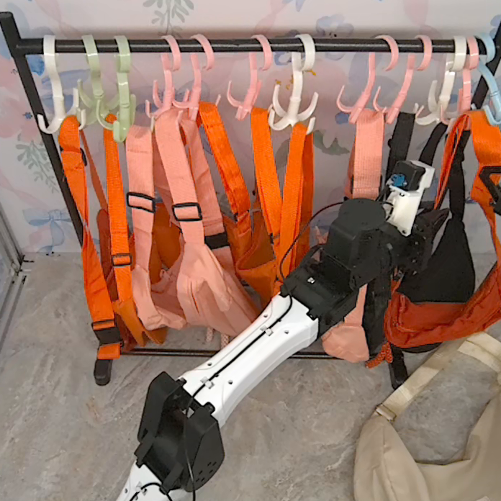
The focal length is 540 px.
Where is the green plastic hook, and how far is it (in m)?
(111, 105), 0.778 m
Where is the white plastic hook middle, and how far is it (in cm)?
(304, 54), 66.8 cm
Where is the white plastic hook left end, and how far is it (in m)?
(63, 119), 0.756 m
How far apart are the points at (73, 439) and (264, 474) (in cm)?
34.3
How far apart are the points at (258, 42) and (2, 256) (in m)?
0.827
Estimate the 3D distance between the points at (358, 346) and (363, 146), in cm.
33.6
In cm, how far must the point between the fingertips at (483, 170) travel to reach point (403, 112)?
13.9
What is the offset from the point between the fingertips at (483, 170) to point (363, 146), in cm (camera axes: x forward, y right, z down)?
0.3, -16.7, -3.5
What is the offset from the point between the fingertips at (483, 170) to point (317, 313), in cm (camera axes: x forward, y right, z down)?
-10.2, -24.7, 20.0
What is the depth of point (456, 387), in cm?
102.8
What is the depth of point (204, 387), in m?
0.597
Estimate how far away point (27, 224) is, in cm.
120.0
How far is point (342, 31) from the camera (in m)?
0.895
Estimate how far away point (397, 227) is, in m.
0.718
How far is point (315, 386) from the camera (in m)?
1.027
